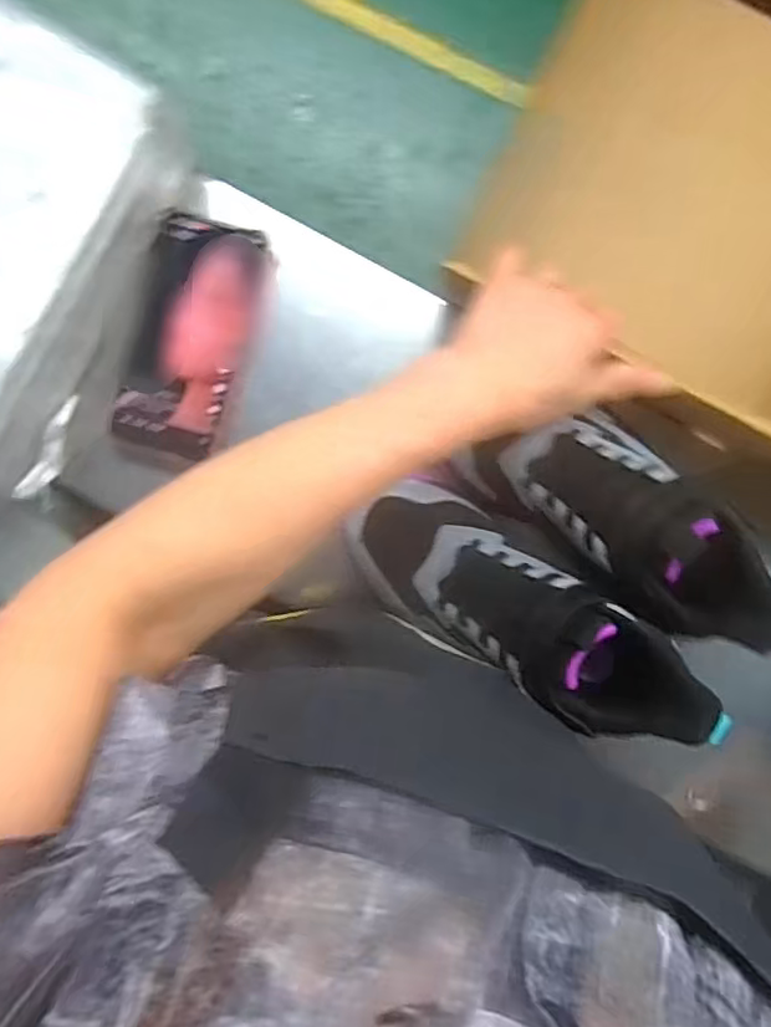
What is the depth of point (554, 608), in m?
0.385
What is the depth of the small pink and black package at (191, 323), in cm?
49.6
